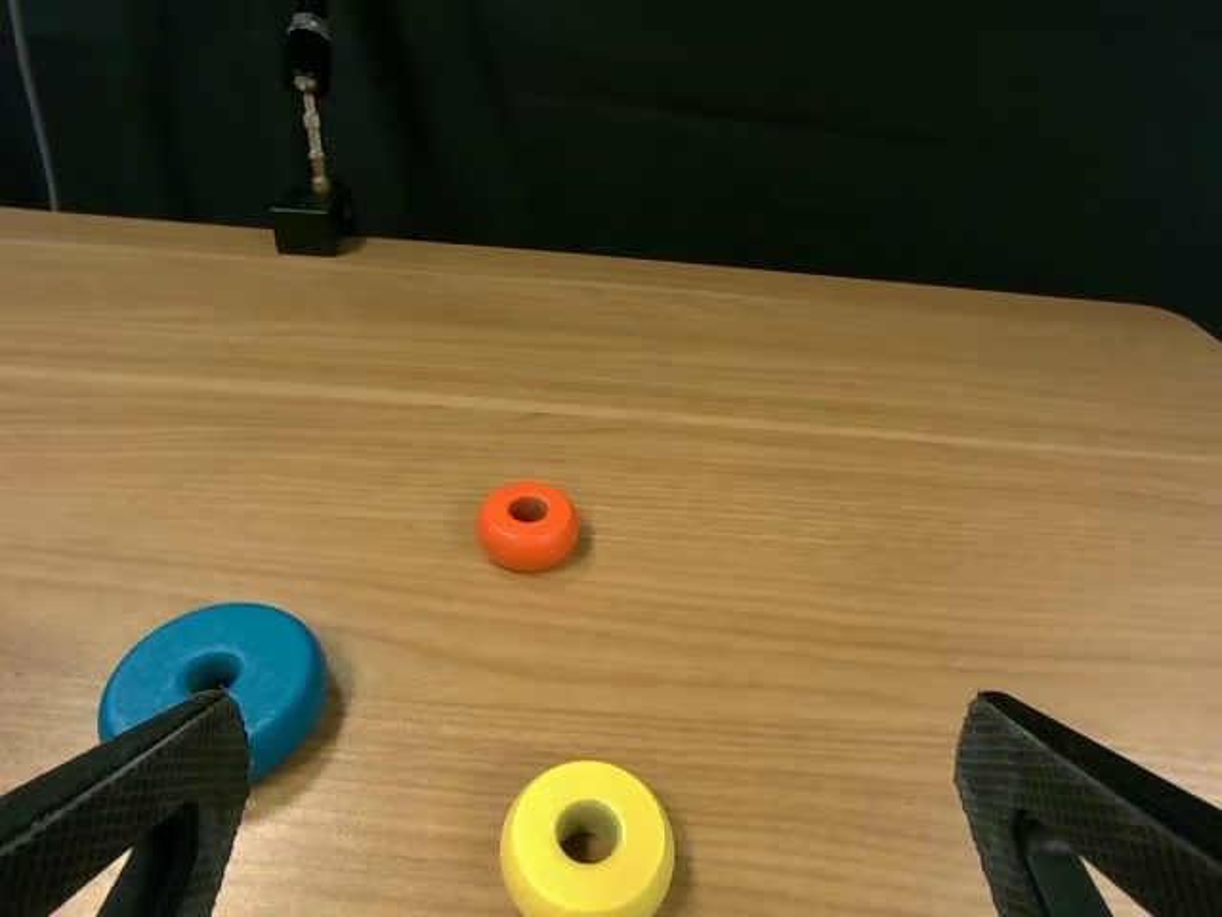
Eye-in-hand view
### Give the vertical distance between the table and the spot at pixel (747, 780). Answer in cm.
0.0

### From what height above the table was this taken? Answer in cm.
22.7

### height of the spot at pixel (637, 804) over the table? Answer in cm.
2.2

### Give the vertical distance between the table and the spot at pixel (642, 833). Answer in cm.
2.2

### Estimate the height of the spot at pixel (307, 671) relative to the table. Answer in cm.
2.1

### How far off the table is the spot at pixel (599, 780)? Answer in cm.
2.1

